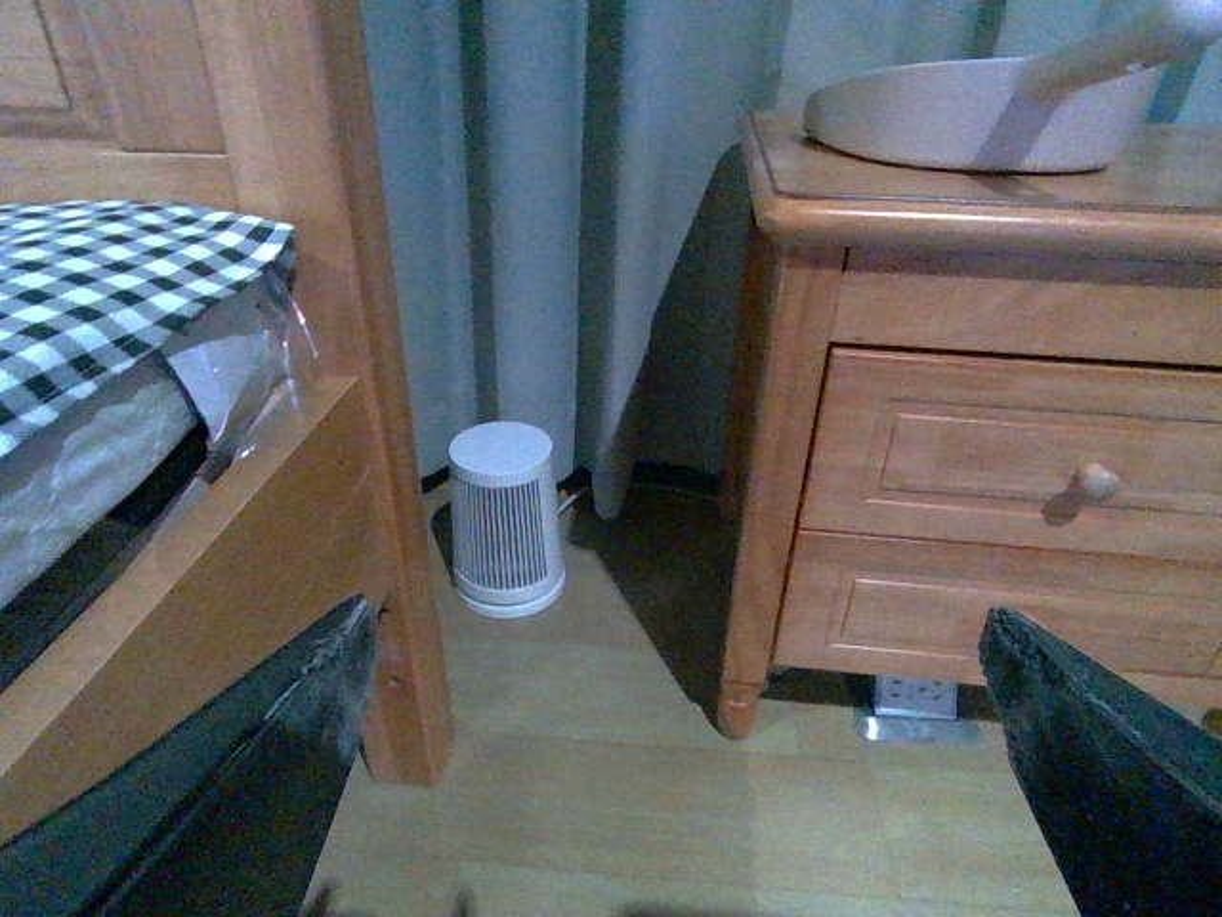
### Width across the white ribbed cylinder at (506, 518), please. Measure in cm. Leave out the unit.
11.6

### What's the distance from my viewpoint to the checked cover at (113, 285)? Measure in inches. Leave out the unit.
11.6

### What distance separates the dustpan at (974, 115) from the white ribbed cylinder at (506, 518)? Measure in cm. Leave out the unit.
55.7

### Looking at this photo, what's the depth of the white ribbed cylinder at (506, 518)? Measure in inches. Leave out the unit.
32.2

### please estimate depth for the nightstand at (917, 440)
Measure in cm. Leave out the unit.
49.1

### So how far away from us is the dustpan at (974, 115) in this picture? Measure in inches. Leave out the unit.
18.1

